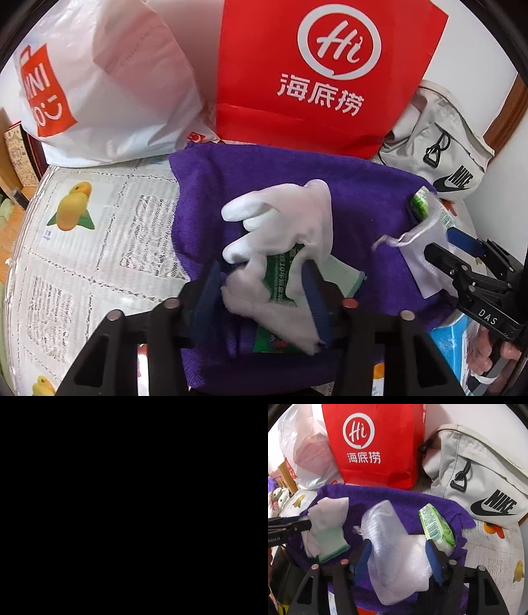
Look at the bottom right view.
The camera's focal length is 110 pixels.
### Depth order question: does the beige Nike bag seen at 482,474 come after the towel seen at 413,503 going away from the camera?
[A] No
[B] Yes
A

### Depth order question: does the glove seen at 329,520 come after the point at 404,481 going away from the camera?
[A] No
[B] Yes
A

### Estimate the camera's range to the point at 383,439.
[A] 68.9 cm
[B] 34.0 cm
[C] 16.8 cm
C

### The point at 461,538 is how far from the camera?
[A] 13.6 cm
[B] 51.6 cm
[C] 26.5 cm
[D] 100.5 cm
A

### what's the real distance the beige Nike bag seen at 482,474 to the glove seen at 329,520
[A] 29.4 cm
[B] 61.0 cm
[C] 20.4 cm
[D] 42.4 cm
A

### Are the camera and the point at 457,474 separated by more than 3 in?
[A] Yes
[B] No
A

